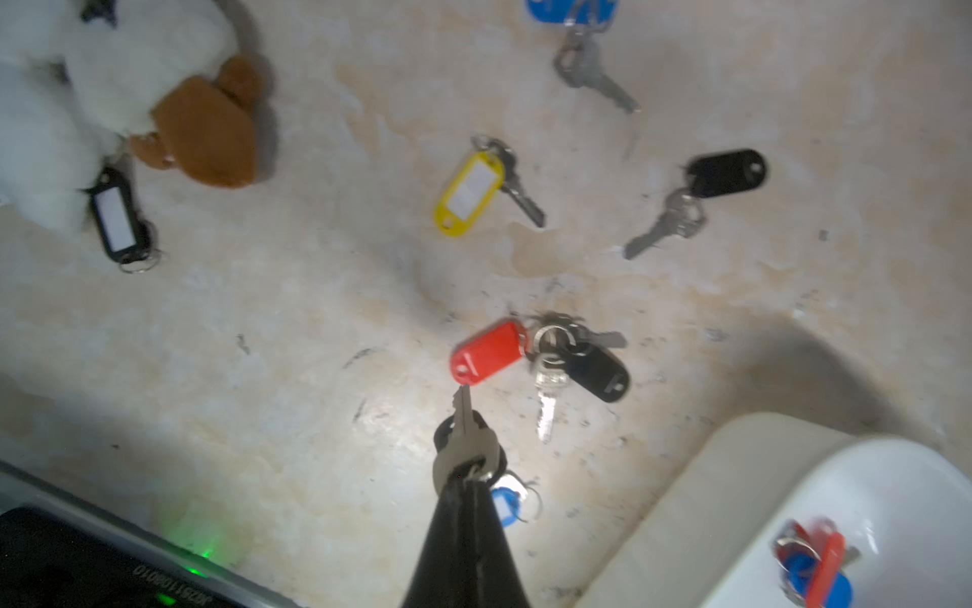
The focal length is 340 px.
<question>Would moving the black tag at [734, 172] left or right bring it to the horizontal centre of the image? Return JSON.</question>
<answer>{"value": "left"}</answer>
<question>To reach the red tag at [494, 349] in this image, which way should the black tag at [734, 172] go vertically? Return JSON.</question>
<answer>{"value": "down"}</answer>
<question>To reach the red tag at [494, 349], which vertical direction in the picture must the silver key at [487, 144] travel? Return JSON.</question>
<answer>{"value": "down"}</answer>
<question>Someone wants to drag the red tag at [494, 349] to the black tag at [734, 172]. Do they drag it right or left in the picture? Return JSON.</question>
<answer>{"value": "right"}</answer>
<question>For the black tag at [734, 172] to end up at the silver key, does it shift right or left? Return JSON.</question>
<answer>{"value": "left"}</answer>
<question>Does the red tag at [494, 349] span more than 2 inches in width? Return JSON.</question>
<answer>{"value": false}</answer>
